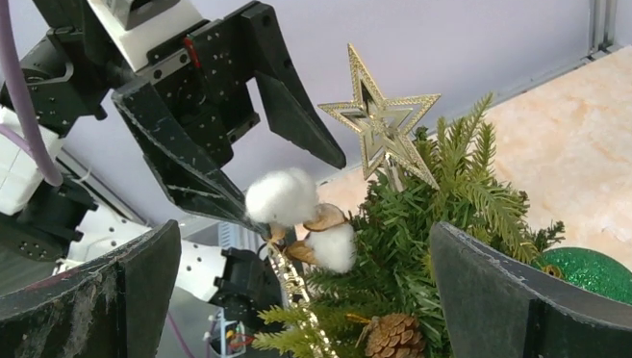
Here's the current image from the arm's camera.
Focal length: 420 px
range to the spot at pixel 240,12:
27 cm
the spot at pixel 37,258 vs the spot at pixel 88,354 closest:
The spot at pixel 88,354
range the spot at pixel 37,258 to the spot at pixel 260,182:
41 cm
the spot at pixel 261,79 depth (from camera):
30 cm
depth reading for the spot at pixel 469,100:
87 cm
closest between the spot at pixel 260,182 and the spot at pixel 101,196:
The spot at pixel 260,182
